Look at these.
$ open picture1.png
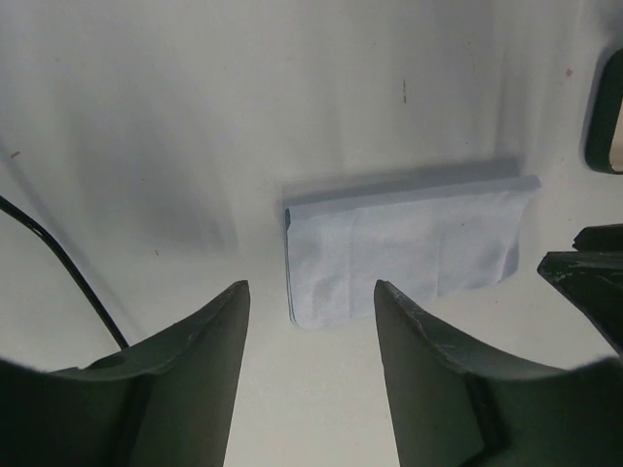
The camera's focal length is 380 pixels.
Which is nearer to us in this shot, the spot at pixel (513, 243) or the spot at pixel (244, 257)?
spot at pixel (244, 257)
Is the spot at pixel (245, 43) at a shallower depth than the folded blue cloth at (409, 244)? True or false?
True.
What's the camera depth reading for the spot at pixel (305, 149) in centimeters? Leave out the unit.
16.2
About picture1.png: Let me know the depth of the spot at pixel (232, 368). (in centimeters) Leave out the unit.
11.6
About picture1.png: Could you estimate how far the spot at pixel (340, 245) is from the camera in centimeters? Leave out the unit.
18.0
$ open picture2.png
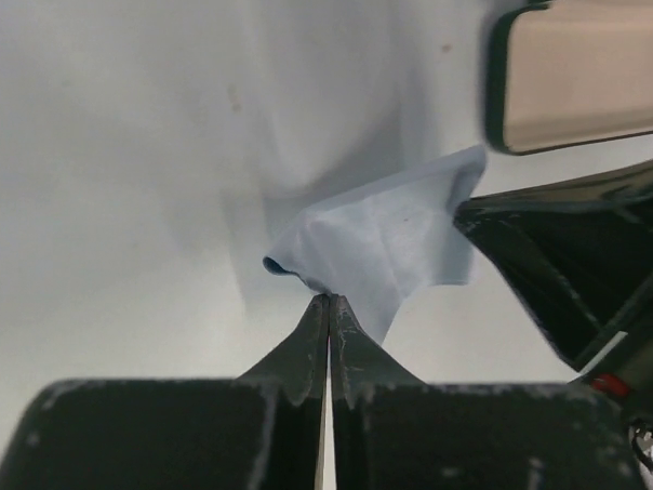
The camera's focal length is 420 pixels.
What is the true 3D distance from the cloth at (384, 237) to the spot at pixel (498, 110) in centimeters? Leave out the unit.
9.0
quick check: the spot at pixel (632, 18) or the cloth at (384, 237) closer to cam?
cloth at (384, 237)
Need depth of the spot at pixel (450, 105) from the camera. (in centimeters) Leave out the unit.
20.7
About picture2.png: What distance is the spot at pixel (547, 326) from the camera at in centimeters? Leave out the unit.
15.5
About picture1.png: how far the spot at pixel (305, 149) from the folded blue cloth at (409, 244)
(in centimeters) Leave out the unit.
7.4
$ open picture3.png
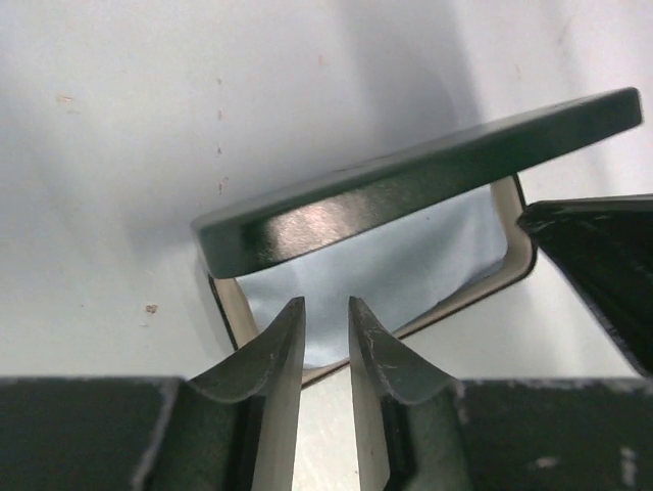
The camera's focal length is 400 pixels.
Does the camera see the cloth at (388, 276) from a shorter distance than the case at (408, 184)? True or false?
False.
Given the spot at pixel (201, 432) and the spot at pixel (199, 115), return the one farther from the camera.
spot at pixel (199, 115)
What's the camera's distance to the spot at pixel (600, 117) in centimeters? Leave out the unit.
13.6
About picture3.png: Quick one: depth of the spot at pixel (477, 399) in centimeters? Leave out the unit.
3.4
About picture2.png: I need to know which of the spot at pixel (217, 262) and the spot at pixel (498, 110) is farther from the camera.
spot at pixel (498, 110)
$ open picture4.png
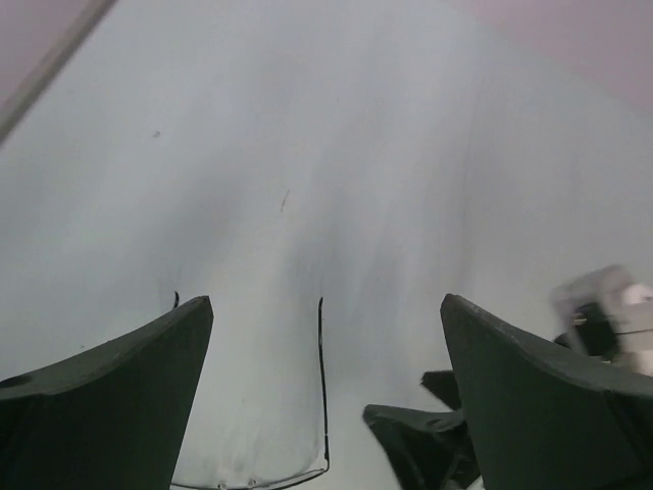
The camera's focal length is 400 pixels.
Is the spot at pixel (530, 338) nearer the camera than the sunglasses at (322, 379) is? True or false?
True.
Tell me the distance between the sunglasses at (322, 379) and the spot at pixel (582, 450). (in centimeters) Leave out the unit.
30.6
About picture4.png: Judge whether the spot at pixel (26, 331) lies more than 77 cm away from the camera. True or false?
False.
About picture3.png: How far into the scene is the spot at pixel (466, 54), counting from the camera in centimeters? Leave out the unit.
21.2
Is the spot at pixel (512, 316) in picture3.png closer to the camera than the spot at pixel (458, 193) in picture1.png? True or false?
False.
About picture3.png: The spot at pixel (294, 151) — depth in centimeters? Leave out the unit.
18.1
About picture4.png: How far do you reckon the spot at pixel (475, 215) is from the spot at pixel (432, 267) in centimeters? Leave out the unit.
9.2
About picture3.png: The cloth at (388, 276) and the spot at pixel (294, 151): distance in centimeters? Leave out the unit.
7.5
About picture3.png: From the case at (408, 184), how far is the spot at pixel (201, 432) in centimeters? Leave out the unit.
8.1
